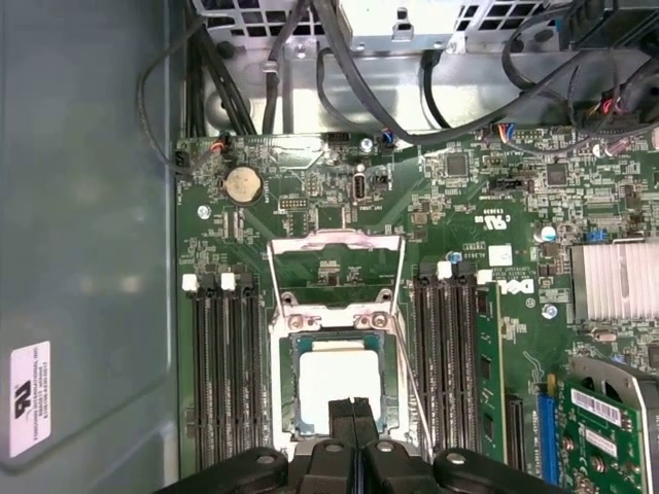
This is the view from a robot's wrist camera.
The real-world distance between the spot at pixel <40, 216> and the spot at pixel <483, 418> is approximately 22 centimetres.
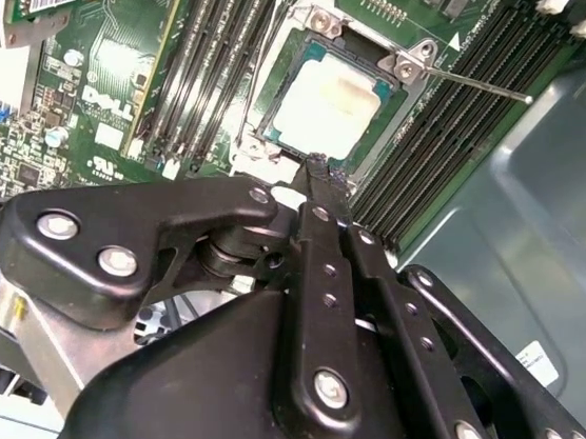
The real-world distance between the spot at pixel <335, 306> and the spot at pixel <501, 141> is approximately 18 centimetres.
